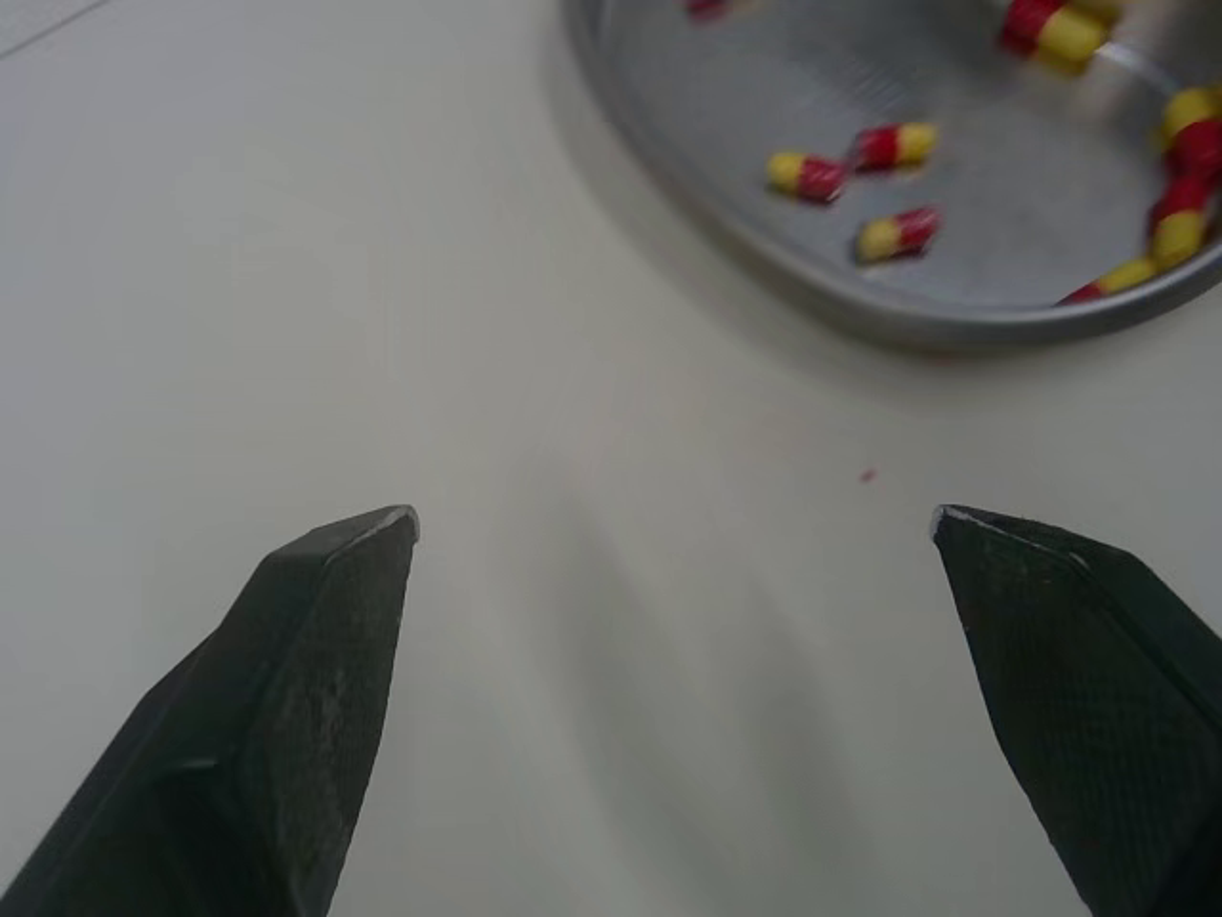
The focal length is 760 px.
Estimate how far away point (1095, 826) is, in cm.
6.9
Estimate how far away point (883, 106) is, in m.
0.18
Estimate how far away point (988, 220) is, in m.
0.17
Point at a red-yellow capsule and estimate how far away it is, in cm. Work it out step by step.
Location: (898, 144)
Opposite edges: (853, 150), (937, 142)
Span in pixels = √((937 - 853)² + (150 - 142)²) = 84 px
True span ≈ 2.0 cm
Depth = focal length × true span / span in pixels = 760 × 2.0 / 84 = 18.1 cm
